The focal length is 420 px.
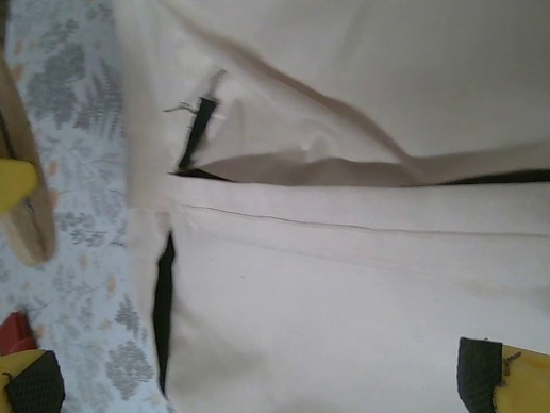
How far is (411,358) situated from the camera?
20.3 cm

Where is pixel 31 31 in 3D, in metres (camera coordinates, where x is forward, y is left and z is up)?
(0.560, 0.340, 0.244)

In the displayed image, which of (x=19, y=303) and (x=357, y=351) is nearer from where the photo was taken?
(x=357, y=351)

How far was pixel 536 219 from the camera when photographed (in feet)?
0.46

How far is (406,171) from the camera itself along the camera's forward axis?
0.582ft

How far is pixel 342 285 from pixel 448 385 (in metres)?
0.07

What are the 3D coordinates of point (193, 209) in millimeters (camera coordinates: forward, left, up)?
(242, 48, -2)

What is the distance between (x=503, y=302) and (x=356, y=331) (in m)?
0.07

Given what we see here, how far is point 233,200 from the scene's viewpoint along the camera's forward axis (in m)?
0.22

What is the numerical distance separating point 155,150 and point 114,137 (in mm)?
134

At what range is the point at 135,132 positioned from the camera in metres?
0.33

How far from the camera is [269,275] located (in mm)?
249

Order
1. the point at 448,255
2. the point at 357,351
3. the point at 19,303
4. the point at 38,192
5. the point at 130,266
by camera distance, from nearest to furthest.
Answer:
the point at 448,255, the point at 357,351, the point at 38,192, the point at 130,266, the point at 19,303

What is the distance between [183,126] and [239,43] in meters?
0.07

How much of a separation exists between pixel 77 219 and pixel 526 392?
0.47 meters

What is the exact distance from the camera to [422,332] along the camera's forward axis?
7.68 inches

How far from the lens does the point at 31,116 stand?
544 mm

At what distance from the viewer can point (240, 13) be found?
0.23m

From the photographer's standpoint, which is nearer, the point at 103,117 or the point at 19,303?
the point at 103,117

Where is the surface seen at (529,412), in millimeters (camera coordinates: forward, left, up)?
(75, -45, -36)

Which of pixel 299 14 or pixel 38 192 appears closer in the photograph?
pixel 299 14

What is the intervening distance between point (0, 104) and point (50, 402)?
8.55 inches

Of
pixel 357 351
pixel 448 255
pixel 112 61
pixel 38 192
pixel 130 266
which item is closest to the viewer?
pixel 448 255
